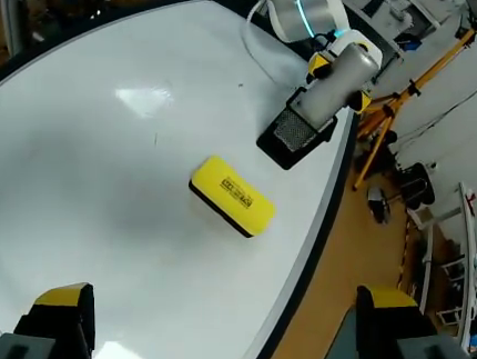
Query: Give me the longest visible dimension of the yellow eraser at pixel (215, 182).
1) 38.1 cm 2) 20.6 cm 3) 70.5 cm 4) 11.1 cm
Result: 4
